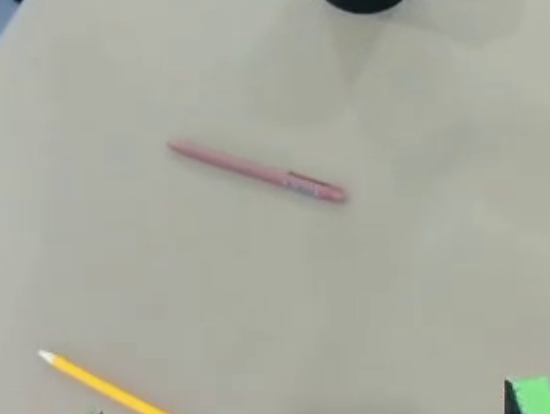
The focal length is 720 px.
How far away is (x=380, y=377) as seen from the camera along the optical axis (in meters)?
0.479

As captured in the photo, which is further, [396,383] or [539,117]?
[539,117]

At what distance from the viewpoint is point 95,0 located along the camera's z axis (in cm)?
60.6

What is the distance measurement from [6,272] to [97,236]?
0.083 metres

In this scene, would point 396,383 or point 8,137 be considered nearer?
point 396,383

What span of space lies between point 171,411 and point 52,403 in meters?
0.094

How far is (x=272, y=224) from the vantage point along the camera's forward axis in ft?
1.716

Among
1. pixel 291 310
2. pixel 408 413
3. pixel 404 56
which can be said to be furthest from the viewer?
pixel 404 56

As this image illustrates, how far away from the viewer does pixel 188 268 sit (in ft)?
1.712

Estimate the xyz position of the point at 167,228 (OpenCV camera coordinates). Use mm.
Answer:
(-81, 16, 533)

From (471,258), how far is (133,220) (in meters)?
0.253

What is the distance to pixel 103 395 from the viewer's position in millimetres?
502

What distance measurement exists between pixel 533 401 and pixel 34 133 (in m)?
0.524

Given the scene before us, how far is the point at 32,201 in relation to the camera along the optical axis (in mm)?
558

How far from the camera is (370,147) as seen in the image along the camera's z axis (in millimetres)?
529

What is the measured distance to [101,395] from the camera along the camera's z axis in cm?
50.2

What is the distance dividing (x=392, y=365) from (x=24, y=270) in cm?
29.1

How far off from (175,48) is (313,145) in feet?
0.481

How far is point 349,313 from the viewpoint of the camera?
19.49 inches

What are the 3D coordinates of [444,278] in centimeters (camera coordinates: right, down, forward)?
(11.9, 5.0, 49.3)

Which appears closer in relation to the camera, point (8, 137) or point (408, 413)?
point (408, 413)

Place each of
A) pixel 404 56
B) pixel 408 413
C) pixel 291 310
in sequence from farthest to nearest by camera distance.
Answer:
pixel 404 56, pixel 291 310, pixel 408 413

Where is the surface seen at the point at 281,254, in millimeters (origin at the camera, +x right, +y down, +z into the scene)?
(5, 34, 515)
